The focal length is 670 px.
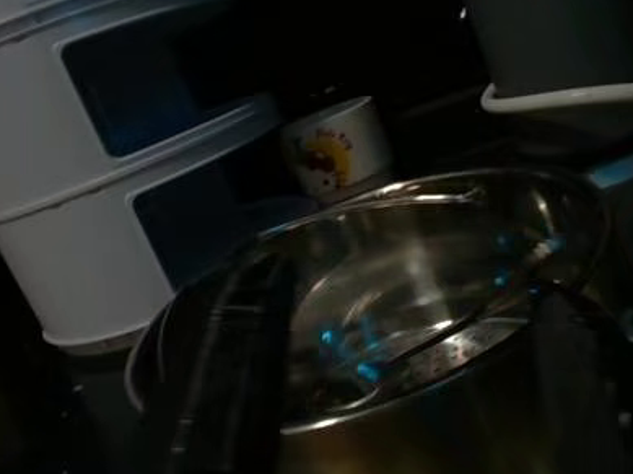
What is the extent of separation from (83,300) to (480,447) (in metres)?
0.382

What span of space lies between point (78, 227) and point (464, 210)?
0.991 ft

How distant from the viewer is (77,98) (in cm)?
41.5

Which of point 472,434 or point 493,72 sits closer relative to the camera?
point 472,434

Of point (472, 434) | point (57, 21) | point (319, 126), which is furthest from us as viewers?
point (319, 126)

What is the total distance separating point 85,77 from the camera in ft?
1.397

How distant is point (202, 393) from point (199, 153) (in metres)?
0.389

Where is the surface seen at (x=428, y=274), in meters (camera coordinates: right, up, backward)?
(0.039, -0.013, -0.228)

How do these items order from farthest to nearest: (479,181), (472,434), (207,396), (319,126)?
(319,126) → (479,181) → (472,434) → (207,396)

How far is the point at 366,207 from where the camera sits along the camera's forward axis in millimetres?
239

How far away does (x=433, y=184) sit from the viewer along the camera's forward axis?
227mm

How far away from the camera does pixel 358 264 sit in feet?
0.788

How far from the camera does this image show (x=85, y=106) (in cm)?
41.8

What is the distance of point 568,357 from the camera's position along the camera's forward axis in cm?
9.0

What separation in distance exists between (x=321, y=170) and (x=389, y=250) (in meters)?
0.328

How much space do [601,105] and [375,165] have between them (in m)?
0.194

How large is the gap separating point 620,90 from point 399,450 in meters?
0.358

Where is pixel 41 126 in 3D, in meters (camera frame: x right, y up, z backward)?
(-0.171, 0.070, -0.421)

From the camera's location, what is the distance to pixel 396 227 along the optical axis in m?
0.235

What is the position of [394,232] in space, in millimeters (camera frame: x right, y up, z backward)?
(28, 2, -235)

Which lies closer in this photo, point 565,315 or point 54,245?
point 565,315

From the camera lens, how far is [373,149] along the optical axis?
1.828 feet
